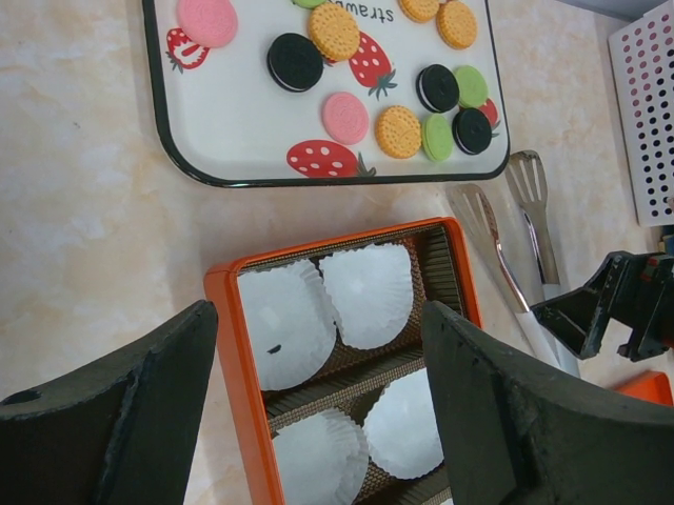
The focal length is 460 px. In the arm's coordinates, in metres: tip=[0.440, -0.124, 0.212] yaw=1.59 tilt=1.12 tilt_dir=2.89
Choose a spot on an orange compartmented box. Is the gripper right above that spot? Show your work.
Orange compartmented box: at (344, 386)
Spot straight below the gripper: (187, 323)
Offset right in the picture ≈ 0.106 m
Offset up in the picture ≈ -0.044 m
Picture right, in the arm's axes = (cos(yaw), sin(yaw)) = (cos(1.59), sin(1.59)) = (-0.019, 1.000)
Picture up, in the arm's axes = (-sin(yaw), cos(yaw)) = (-1.000, -0.019)
Move = offset right × picture right + offset up × picture up = 0.106 × (-0.019, 1.000) + (-0.044) × (-1.000, -0.019) = (0.042, 0.107) m
New position = tip + move = (0.440, -0.124) + (0.042, 0.107) = (0.482, -0.017) m
Distance to move = √(0.042² + 0.107²) = 0.115 m
Lined up (within 0.02 m)? 0.115 ≥ 0.02, so no
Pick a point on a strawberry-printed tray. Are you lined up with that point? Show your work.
Strawberry-printed tray: at (239, 128)
Spot straight below the gripper: (187, 323)
Offset right in the picture ≈ 0.030 m
Offset up in the picture ≈ 0.145 m
Picture right, in the arm's axes = (cos(yaw), sin(yaw)) = (cos(1.59), sin(1.59)) = (-0.019, 1.000)
Picture up, in the arm's axes = (-sin(yaw), cos(yaw)) = (-1.000, -0.019)
Move = offset right × picture right + offset up × picture up = 0.030 × (-0.019, 1.000) + 0.145 × (-1.000, -0.019) = (-0.146, 0.027) m
New position = tip + move = (0.440, -0.124) + (-0.146, 0.027) = (0.294, -0.097) m
Distance to move = √((-0.146)² + 0.027²) = 0.148 m
Lined up (within 0.02 m)? 0.148 ≥ 0.02, so no
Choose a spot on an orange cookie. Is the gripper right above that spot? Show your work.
Orange cookie: at (397, 126)
Spot straight below the gripper: (187, 323)
Offset right in the picture ≈ 0.170 m
Offset up in the picture ≈ 0.174 m
Picture right, in the arm's axes = (cos(yaw), sin(yaw)) = (cos(1.59), sin(1.59)) = (-0.019, 1.000)
Picture up, in the arm's axes = (-sin(yaw), cos(yaw)) = (-1.000, -0.019)
Move = offset right × picture right + offset up × picture up = 0.170 × (-0.019, 1.000) + 0.174 × (-1.000, -0.019) = (-0.177, 0.167) m
New position = tip + move = (0.440, -0.124) + (-0.177, 0.167) = (0.263, 0.043) m
Distance to move = √((-0.177)² + 0.167²) = 0.243 m
Lined up (within 0.02 m)? 0.243 ≥ 0.02, so no
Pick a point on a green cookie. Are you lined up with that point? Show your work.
Green cookie: at (435, 128)
Spot straight below the gripper: (187, 323)
Offset right in the picture ≈ 0.216 m
Offset up in the picture ≈ 0.182 m
Picture right, in the arm's axes = (cos(yaw), sin(yaw)) = (cos(1.59), sin(1.59)) = (-0.019, 1.000)
Picture up, in the arm's axes = (-sin(yaw), cos(yaw)) = (-1.000, -0.019)
Move = offset right × picture right + offset up × picture up = 0.216 × (-0.019, 1.000) + 0.182 × (-1.000, -0.019) = (-0.186, 0.213) m
New position = tip + move = (0.440, -0.124) + (-0.186, 0.213) = (0.254, 0.089) m
Distance to move = √((-0.186)² + 0.213²) = 0.283 m
Lined up (within 0.02 m)? 0.283 ≥ 0.02, so no
